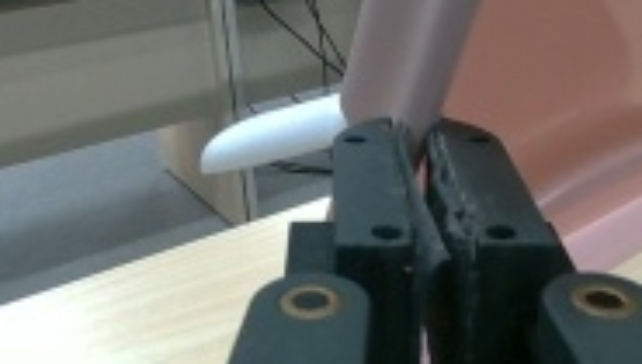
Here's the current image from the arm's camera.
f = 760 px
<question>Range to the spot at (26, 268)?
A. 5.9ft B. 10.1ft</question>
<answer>A</answer>
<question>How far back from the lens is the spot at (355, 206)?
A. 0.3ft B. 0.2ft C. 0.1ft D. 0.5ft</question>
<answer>A</answer>
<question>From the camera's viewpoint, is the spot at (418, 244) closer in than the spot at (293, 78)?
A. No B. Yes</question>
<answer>B</answer>
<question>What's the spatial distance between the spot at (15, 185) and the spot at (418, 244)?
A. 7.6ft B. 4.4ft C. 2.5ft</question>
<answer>A</answer>
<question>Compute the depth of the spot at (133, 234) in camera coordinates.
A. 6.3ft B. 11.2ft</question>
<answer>A</answer>
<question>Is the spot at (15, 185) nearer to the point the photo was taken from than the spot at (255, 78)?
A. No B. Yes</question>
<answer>A</answer>
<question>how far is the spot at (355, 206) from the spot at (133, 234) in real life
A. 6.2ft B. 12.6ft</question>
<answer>A</answer>
